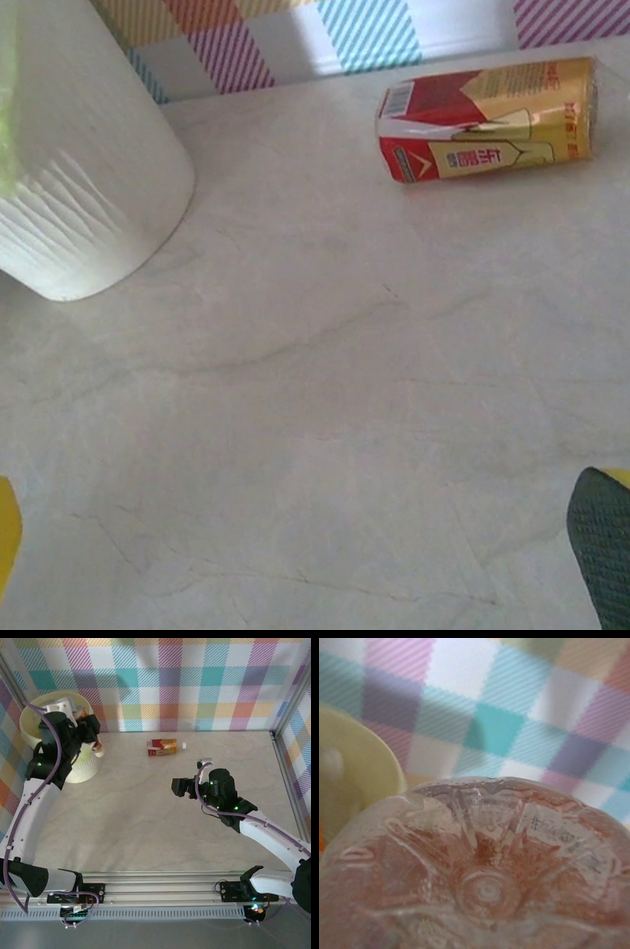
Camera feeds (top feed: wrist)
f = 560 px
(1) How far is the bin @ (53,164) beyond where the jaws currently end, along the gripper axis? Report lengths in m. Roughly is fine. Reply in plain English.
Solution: I'd say 0.37 m.
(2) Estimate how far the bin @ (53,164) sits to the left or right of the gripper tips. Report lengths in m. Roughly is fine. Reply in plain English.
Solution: It comes to 0.19 m left.
